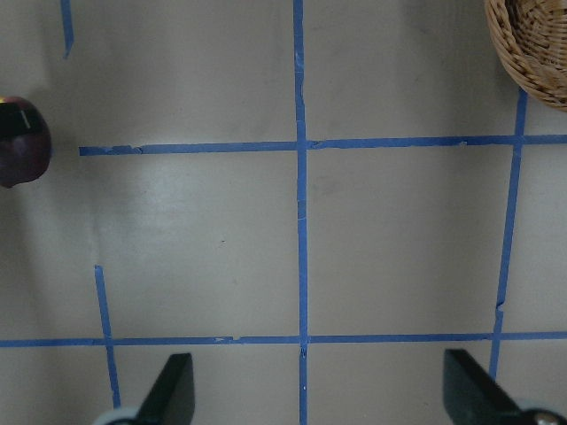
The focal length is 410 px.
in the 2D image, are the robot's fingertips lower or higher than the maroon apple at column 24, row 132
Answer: In the 2D image, the robot's fingertips appear lower than the maroon apple at column 24, row 132.
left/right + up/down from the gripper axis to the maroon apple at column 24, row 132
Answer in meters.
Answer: Move the gripper 0.255 meters to the left and 0.107 meters up.
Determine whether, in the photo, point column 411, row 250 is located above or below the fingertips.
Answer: Point column 411, row 250 appears above the fingertips in the photo.
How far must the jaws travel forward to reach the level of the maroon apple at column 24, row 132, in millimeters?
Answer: That'd be 234 millimeters.
